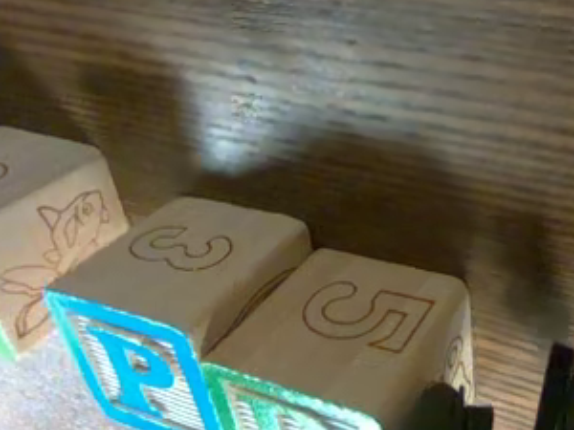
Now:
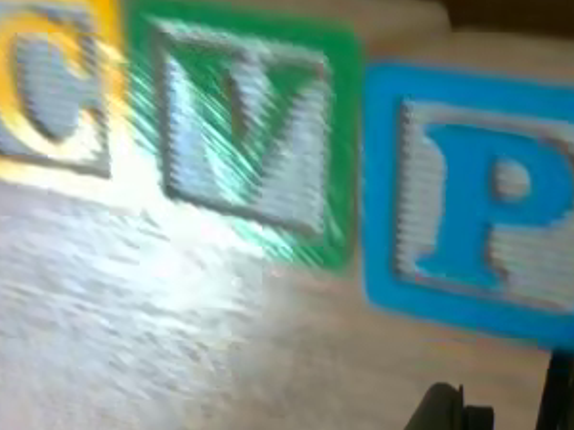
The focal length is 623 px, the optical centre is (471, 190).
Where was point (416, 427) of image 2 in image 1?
on the gripper
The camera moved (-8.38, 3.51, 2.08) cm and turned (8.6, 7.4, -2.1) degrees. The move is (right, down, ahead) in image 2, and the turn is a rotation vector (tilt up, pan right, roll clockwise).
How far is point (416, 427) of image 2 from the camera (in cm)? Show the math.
Same point in image 1: it moves with the camera, so can't triangulate
Depth ≈ 7.4 cm
